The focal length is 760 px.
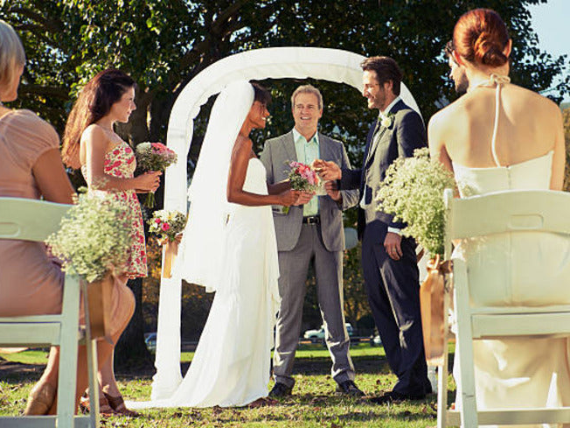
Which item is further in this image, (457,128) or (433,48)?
(433,48)

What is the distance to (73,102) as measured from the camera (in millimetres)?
11057

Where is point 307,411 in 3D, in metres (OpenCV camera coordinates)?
(0.17, 1.49, 5.72)

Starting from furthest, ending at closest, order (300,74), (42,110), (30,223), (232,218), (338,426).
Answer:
1. (42,110)
2. (300,74)
3. (232,218)
4. (338,426)
5. (30,223)

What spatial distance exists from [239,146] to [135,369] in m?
7.00

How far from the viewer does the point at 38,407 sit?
11.6 ft

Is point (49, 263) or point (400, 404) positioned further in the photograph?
point (400, 404)

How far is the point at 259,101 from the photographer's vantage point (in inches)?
255

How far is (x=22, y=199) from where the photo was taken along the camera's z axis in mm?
3066

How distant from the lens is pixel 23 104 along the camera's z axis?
14.6 meters

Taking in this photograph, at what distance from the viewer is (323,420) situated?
527 cm

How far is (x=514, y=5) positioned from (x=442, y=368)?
9958 mm

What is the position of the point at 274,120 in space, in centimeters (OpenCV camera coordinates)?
(-15, -142, 1151)

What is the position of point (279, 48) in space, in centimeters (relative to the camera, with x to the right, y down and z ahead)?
(-6, -165, 757)

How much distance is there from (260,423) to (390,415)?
0.91 metres

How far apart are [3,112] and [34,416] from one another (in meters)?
1.35

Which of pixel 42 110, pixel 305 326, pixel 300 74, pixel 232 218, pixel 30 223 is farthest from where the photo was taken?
pixel 305 326

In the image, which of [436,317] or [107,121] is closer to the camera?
[436,317]

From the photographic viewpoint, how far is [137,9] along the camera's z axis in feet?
35.0

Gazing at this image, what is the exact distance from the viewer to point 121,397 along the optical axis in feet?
19.0

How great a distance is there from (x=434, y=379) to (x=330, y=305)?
1143 millimetres

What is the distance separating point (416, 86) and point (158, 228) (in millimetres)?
7008

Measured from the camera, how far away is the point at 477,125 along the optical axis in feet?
11.6
